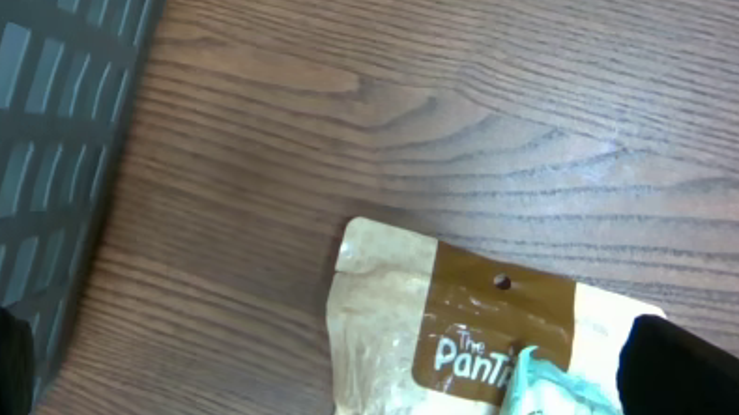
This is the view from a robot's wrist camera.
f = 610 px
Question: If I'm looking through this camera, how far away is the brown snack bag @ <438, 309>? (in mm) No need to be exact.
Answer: 271

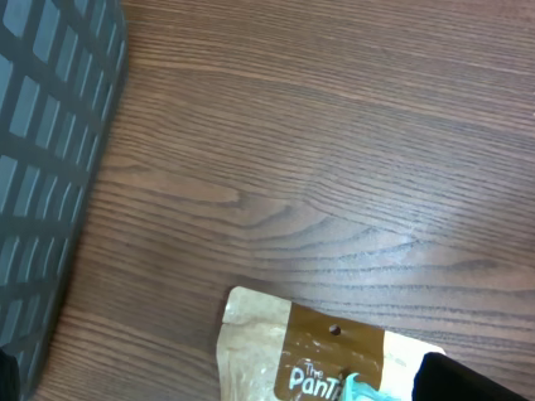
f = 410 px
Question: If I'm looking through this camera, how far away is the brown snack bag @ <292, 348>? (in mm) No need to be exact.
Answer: 271

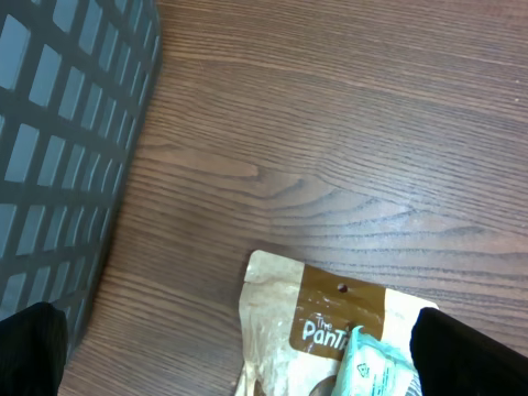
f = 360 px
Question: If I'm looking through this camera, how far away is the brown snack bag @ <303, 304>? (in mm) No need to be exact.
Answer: 271

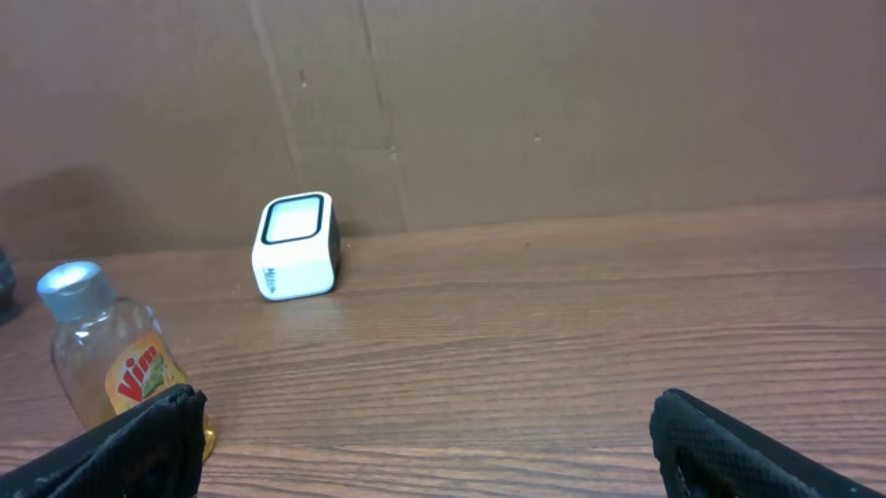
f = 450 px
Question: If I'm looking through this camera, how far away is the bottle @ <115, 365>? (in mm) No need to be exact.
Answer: 268

